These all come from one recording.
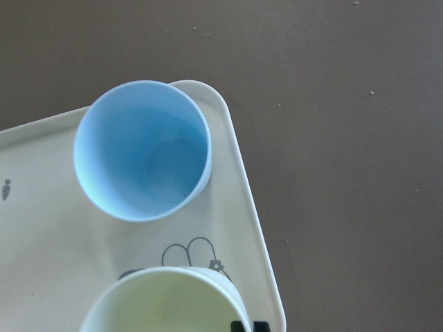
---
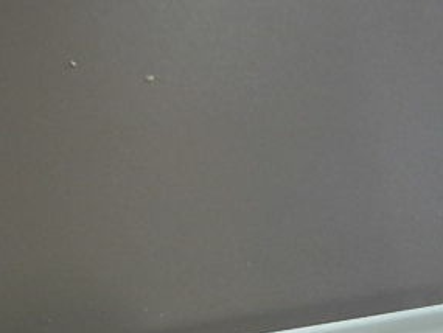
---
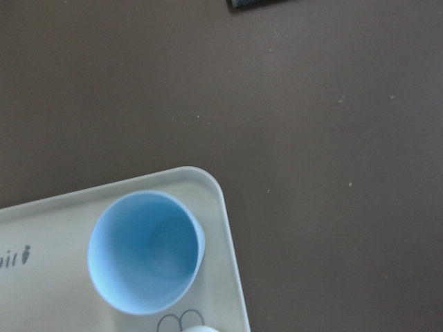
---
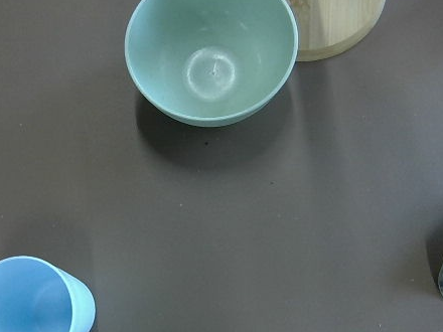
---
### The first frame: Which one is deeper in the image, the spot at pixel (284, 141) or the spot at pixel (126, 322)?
The farther one is the spot at pixel (284, 141).

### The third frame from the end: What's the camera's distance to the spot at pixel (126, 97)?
That's 11.5 inches.

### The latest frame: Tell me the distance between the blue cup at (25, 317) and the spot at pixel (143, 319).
Looks like 3.7 inches.

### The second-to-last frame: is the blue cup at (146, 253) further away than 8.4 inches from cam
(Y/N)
Y.

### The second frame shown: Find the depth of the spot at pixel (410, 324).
The camera is 12.2 inches from the spot at pixel (410, 324).

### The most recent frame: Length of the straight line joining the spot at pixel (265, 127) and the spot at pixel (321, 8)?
Somewhere around 4.6 inches.

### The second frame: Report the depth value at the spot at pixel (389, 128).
I'd say 12.9 inches.

